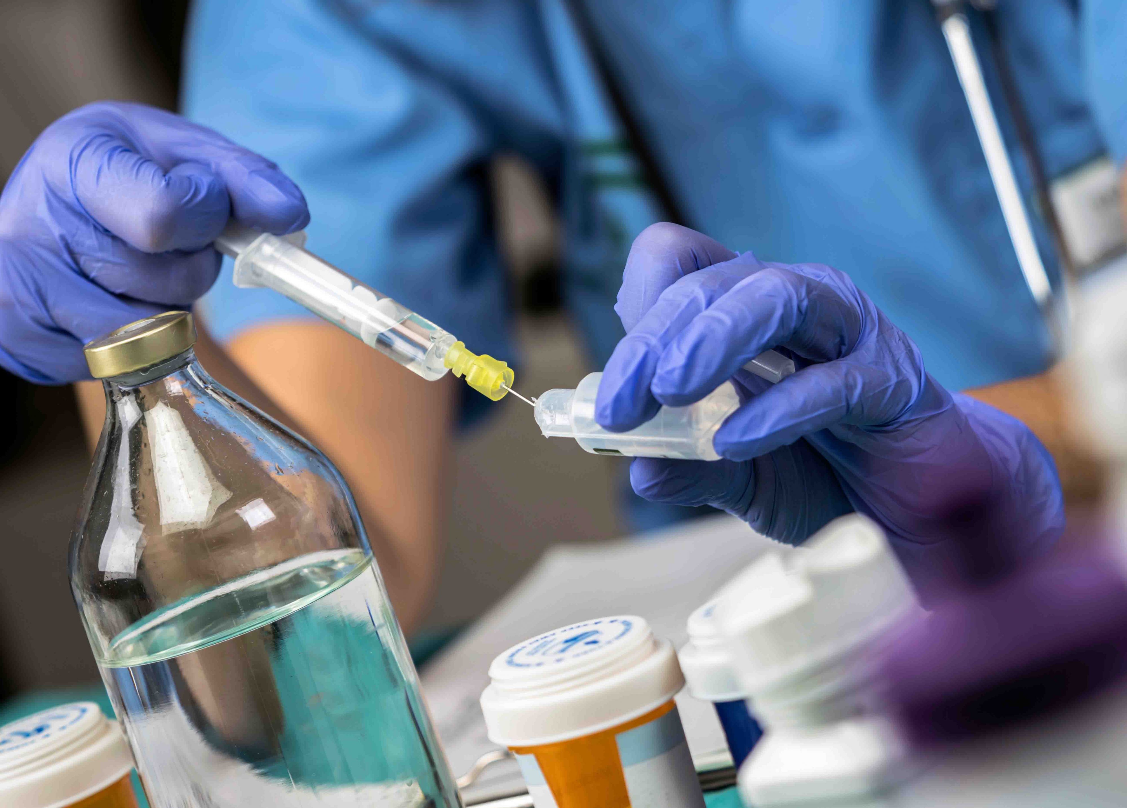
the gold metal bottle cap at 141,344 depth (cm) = 38
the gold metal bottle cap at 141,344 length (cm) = 3
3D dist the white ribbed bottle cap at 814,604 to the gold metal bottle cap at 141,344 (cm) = 18
